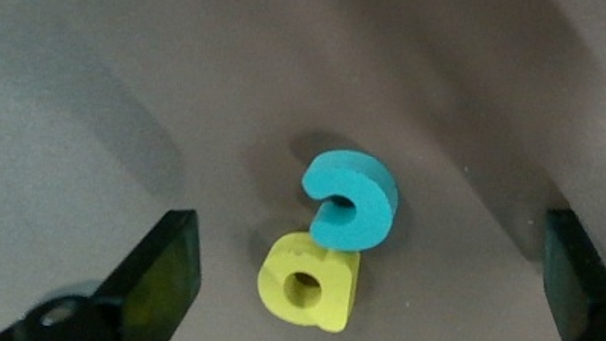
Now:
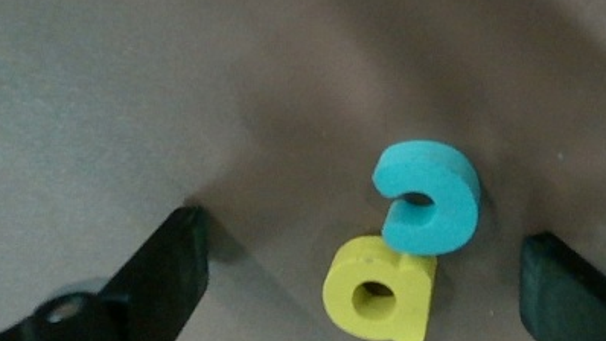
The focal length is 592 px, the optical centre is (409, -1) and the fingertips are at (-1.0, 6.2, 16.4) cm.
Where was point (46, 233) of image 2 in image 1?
[13, 219]
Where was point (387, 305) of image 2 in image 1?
[314, 294]
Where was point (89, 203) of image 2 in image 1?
[54, 193]
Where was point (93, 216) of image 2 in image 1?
[57, 206]
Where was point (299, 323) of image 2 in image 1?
[238, 308]
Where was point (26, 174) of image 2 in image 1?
out of view
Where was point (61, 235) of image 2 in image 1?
[27, 221]
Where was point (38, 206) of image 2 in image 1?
[6, 194]
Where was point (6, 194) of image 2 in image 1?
out of view
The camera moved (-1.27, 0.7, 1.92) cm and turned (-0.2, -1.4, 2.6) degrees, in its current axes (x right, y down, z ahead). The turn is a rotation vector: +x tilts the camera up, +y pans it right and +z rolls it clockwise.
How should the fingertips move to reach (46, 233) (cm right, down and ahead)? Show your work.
Same point in image 1: (13, 219)
Lens distortion: small
With the camera's turn undone = (13, 219) rotated by (0.2, 1.4, -2.6) degrees = (44, 230)
Disparity in y = 230 - 233 = -3 px, too small to triangulate
Estimated depth: about 15.2 cm
Right of the camera = (x - centre x) * depth / focal length = (46 - 409) * 15.2 / 592 = -9.3 cm
Down from the camera = (y - centre y) * depth / focal length = (233 - (-1)) * 15.2 / 592 = 6.0 cm
Offset = (right, down, depth) - fingertips = (-9.3, 6.0, 15.2) - (-1.0, 6.2, 16.4) = (-8.3, -0.2, -1.2) cm
Between the fingers? no
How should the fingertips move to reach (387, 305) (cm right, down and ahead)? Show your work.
Same point in image 1: (314, 294)
Lens distortion: small
With the camera's turn undone = (314, 294) rotated by (0.2, 1.4, -2.6) degrees = (342, 294)
Disparity in x = 342 - 387 = -45 px
Pixels from centre = 342 - 409 = -67 px
Depth = (focal length * move right - pixels from centre * move ahead) / disparity = (592 * (-1.27) - (-67) * 1.92) / (-45) = (-751.84 - (-128.64)) / (-45) = -623.2 / (-45) = 13.8 cm
Right of the camera = (x - centre x) * depth / focal length = (387 - 409) * 13.8 / 592 = -0.5 cm
Down from the camera = (y - centre y) * depth / focal length = (305 - (-1)) * 13.8 / 592 = 7.1 cm
Offset = (right, down, depth) - fingertips = (-0.5, 7.1, 13.8) - (-1.0, 6.2, 16.4) = (0.5, 0.9, -2.6) cm
Between the fingers? maybe
